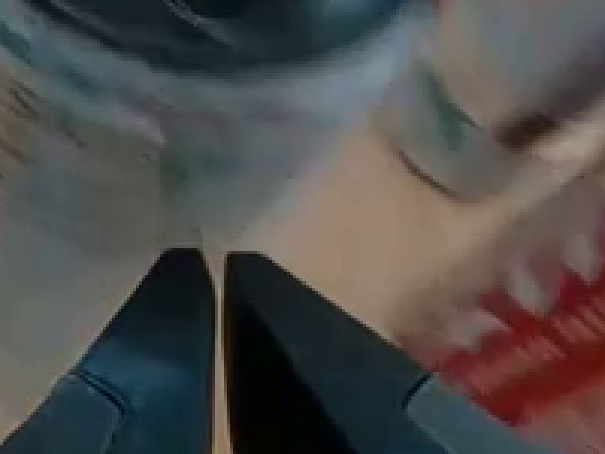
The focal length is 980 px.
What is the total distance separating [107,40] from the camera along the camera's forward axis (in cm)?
11.3

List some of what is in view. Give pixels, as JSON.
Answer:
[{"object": "black-topped can", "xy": [58, 204]}]

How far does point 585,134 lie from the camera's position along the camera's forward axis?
0.247m

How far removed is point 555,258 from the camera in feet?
0.611

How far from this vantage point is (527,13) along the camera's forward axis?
220mm

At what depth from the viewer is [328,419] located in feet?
0.232

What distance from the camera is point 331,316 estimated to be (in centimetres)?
8.9

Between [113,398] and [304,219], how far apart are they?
19.3 cm

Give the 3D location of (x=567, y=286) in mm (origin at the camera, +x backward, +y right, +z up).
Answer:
(-182, 45, -10)

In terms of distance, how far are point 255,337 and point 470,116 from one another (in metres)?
0.171

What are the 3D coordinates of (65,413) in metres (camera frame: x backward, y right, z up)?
(-0.068, -0.017, -0.013)

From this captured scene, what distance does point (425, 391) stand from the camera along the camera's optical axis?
0.076 m

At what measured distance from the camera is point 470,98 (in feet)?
0.806
